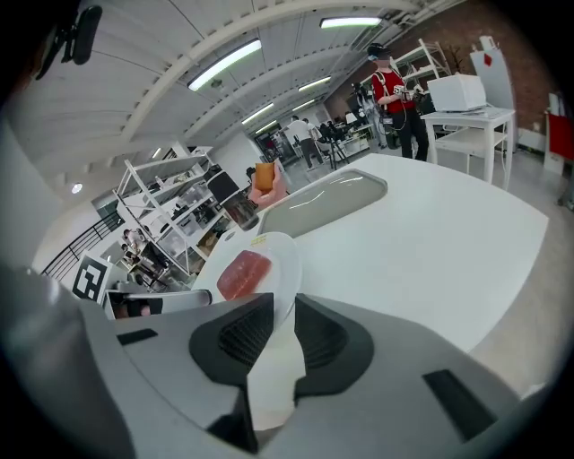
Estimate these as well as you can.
the spot at [341, 271] vs the spot at [379, 142] farther: The spot at [379, 142].
the spot at [345, 162] vs the spot at [348, 253] farther: The spot at [345, 162].
the spot at [169, 299] vs the spot at [250, 163] farther: The spot at [250, 163].
distance from the spot at [201, 182] to the spot at [345, 162]: 3.16 metres.
the spot at [201, 182] distance from viewpoint: 2.17 metres.
range the spot at [379, 142] to the spot at [169, 299]: 3.95 metres.
